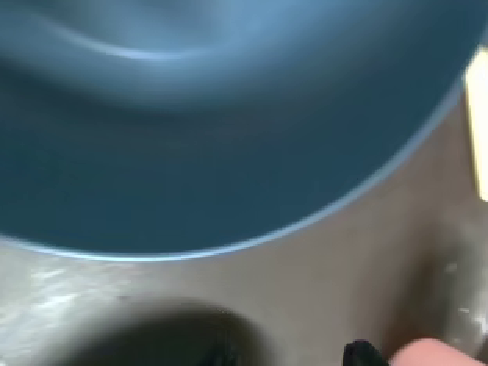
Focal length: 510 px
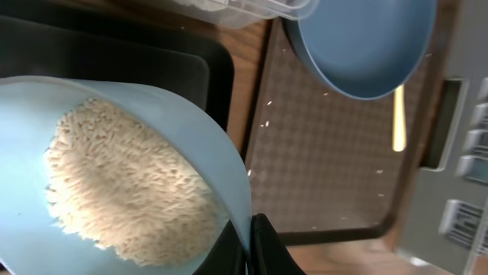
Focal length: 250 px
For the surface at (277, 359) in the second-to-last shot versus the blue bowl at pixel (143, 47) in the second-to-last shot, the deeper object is the surface at (277, 359) in the second-to-last shot.
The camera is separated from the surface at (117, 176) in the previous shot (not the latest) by 0.130 meters.
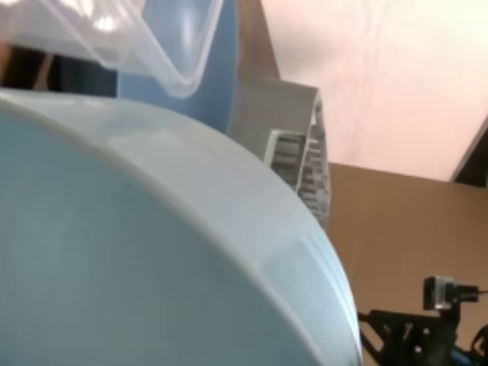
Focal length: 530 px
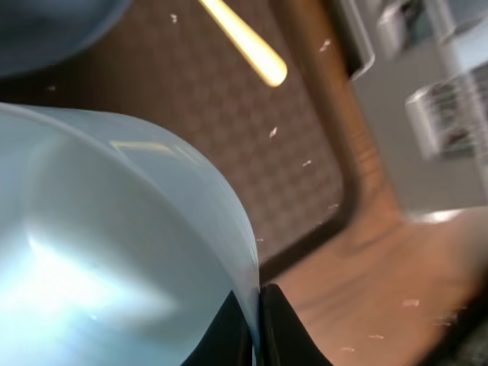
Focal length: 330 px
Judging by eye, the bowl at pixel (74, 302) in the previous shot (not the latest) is 0.144 meters from the camera.
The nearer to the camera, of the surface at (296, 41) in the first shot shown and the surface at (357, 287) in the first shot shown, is the surface at (296, 41) in the first shot shown.
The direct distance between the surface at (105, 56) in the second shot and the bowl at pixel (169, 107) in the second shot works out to 0.160 meters.
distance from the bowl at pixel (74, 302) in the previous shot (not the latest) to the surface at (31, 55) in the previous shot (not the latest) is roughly 0.198 meters
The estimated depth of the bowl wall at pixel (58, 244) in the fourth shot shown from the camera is 0.140 meters.
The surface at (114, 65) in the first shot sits 0.148 meters from the camera.
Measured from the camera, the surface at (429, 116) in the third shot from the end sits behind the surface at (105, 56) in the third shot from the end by 0.195 meters.
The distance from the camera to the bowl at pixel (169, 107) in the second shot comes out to 0.090 meters.
